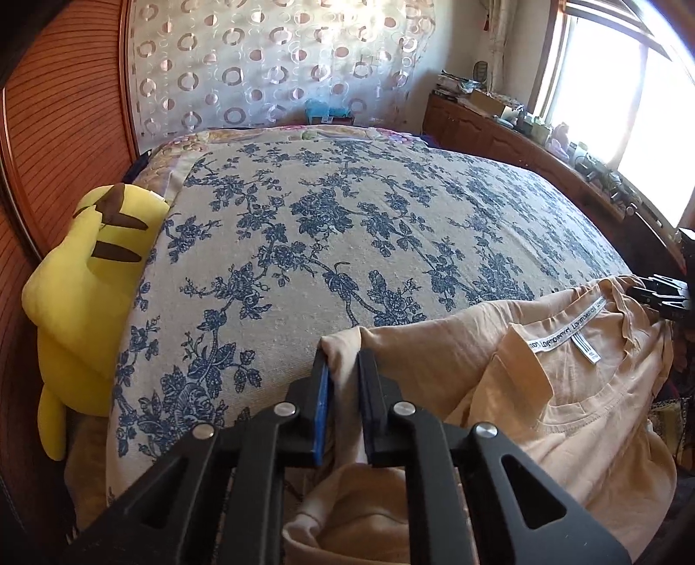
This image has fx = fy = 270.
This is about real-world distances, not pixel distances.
The spot at (x=187, y=347) lies at a distance from the spot at (x=492, y=328) of about 16.2 cm.
Looking at the spot at (x=352, y=438) and the spot at (x=187, y=347), the one further back is the spot at (x=187, y=347).
The spot at (x=470, y=88) appears at a camera distance of 141.1 cm.
The image puts the spot at (x=184, y=283) at a depth of 14.9 cm.
The distance from the camera to the spot at (x=214, y=113) comes out to 141.7 cm.
